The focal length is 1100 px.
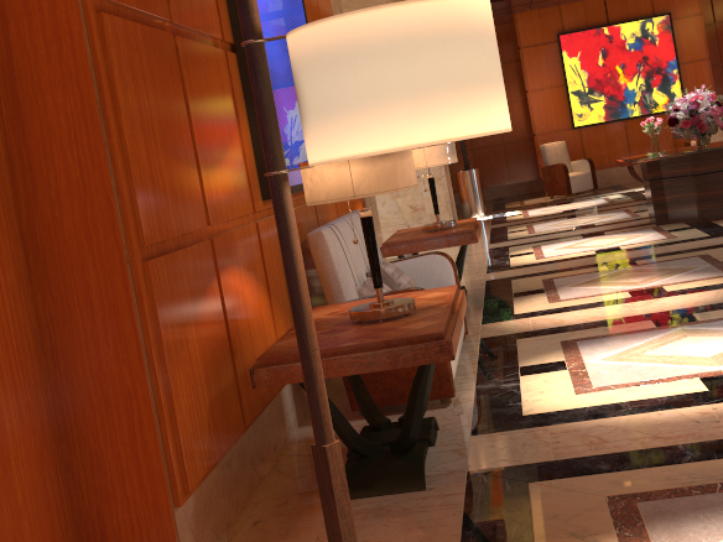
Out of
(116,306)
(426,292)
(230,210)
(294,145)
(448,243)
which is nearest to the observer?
(116,306)

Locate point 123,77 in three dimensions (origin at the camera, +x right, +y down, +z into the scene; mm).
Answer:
(-769, -625, 3491)

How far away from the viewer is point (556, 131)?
19875mm

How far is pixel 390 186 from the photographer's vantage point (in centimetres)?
415

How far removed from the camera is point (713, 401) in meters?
4.63

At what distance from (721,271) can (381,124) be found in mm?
7025

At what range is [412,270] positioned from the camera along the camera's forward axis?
6934mm

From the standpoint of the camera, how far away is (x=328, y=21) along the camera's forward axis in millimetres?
1457

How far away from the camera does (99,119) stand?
3361 mm

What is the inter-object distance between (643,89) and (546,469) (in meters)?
16.5

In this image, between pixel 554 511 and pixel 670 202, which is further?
pixel 670 202

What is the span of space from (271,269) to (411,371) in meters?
0.84

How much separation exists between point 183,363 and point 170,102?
975mm

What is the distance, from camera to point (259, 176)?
204 inches

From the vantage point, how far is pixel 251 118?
16.9ft

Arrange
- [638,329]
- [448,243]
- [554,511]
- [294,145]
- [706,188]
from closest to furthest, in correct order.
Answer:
[554,511] < [294,145] < [638,329] < [448,243] < [706,188]

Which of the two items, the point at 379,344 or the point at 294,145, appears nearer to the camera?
the point at 379,344

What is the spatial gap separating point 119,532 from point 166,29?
1.86 meters

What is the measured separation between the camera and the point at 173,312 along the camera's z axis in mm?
3645

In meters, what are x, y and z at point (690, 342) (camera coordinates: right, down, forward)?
(1.72, 0.37, 5.84)

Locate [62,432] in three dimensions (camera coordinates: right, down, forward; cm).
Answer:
(-95, 51, 349)

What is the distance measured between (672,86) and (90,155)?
1754 cm

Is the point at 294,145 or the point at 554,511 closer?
the point at 554,511
